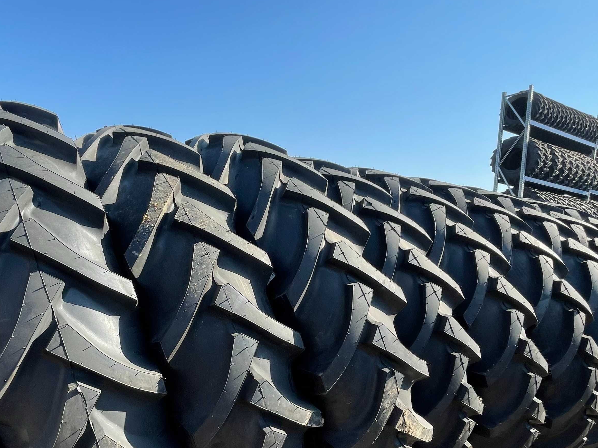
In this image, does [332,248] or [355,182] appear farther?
[355,182]

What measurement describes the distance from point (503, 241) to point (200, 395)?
1377 mm

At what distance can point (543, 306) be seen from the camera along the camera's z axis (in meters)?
1.76

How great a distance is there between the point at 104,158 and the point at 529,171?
11.3m

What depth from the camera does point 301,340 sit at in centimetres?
111

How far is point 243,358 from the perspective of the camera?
97 centimetres

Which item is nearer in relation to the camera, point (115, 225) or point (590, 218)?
point (115, 225)

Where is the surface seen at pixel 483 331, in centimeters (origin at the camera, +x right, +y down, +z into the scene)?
(59, 36, 155)

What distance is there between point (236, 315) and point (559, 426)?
1400 millimetres

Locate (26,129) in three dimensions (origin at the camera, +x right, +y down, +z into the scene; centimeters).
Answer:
(-69, -24, 110)

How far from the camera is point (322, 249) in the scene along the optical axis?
48.2 inches

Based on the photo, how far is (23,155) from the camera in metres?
0.98

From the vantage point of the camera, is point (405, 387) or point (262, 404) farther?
point (405, 387)

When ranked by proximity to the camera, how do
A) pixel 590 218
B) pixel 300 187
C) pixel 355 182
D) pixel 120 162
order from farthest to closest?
pixel 590 218, pixel 355 182, pixel 300 187, pixel 120 162

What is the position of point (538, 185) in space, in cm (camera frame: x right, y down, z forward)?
(538, -80, 1154)

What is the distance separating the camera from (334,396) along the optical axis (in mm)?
1123

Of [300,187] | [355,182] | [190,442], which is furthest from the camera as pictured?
[355,182]

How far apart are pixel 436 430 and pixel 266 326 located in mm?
712

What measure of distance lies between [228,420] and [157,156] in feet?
2.27

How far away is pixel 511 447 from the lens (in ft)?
5.17

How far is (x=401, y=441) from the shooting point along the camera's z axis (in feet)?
3.82

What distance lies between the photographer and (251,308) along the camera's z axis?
1016 mm

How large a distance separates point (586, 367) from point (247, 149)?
4.62 feet
